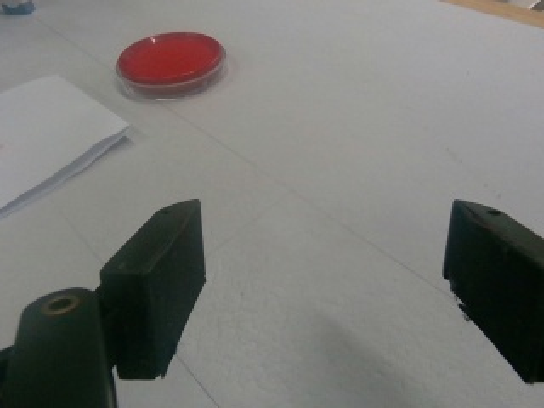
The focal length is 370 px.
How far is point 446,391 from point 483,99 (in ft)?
0.65

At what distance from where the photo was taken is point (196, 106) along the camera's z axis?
0.838 feet

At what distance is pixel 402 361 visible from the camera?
0.13 meters

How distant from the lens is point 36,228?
18.9 cm

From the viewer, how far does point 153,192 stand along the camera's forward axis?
20.1cm

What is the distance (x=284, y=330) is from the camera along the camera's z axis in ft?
0.48

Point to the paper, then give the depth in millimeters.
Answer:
(9, 157), 217 millimeters

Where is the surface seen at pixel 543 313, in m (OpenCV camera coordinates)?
(0.049, 0.020, 0.064)

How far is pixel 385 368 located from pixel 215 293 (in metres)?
0.07

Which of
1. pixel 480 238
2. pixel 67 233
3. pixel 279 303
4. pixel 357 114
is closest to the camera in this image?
pixel 480 238

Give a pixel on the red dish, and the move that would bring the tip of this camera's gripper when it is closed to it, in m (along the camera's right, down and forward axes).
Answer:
(172, 58), offset (-0.088, -0.113, 0.163)

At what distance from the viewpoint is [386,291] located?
153mm

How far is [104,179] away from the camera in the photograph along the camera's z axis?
0.690 feet

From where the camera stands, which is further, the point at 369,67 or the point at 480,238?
the point at 369,67

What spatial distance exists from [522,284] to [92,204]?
7.55 inches

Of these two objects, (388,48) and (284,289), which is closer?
(284,289)

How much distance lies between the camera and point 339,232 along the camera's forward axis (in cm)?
17.6

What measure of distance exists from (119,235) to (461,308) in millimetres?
157

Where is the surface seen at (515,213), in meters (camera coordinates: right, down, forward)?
(0.122, 0.005, 0.177)
